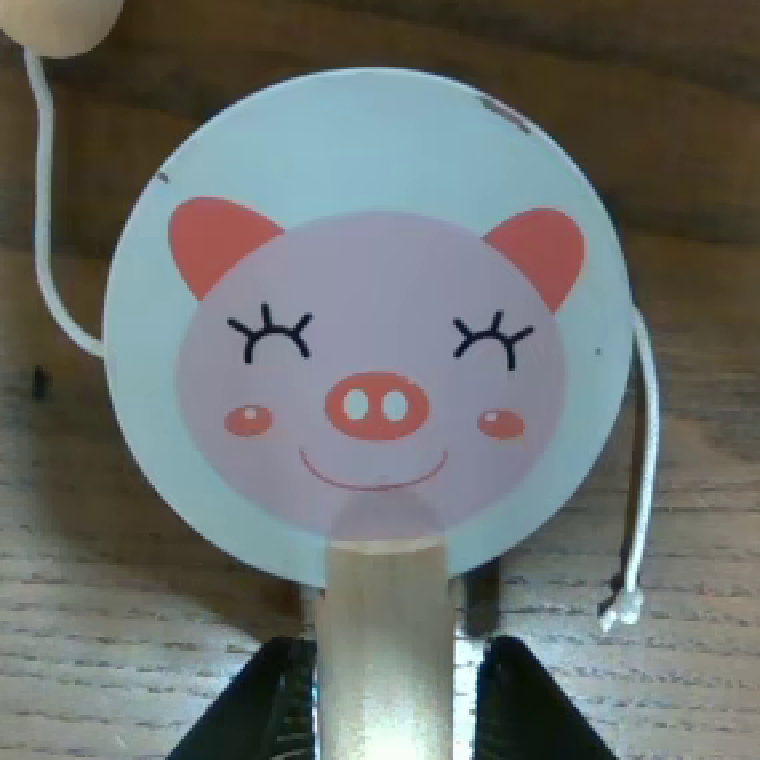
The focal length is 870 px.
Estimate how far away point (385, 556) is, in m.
0.086
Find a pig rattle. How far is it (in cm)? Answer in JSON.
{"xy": [377, 332], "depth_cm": 8.2}
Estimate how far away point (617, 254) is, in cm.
8.3
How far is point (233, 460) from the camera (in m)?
0.086
